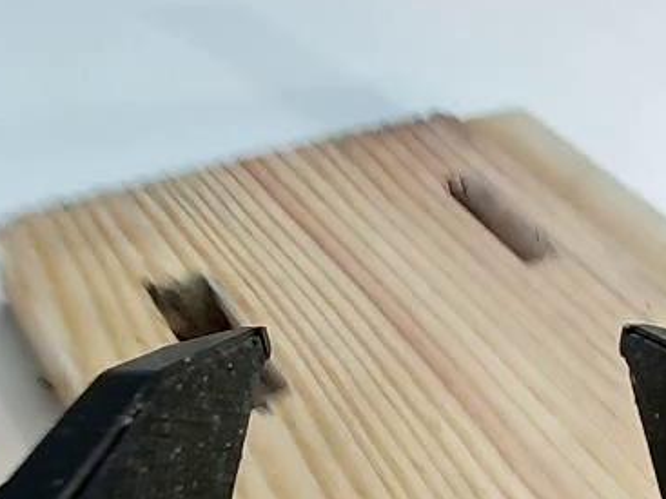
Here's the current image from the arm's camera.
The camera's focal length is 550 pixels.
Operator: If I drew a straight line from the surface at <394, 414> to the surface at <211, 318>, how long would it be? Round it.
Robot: approx. 5 cm
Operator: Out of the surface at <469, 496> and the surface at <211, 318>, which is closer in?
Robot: the surface at <469, 496>
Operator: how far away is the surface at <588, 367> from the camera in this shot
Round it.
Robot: approx. 14 cm
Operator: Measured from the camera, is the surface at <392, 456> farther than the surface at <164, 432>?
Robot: yes
